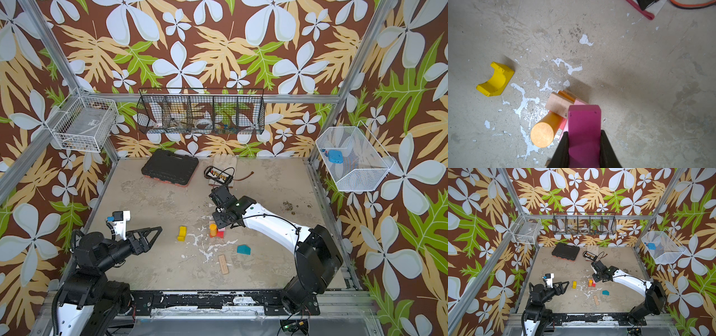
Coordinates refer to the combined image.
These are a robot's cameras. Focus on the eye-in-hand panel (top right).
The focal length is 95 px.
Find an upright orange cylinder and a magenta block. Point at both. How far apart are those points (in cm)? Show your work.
Upright orange cylinder: pixel (543, 135), depth: about 11.7 cm
Magenta block: pixel (584, 119), depth: about 8.1 cm
Gap across the image: about 5.9 cm
Depth gap = 11.7 - 8.1 = 3.6 cm
Distance = sqrt(gap across the image^2 + depth gap^2) = sqrt(5.9^2 + 3.6^2) = 6.9 cm
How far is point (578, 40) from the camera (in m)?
0.209
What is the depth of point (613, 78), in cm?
20.8
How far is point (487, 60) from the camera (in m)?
0.207
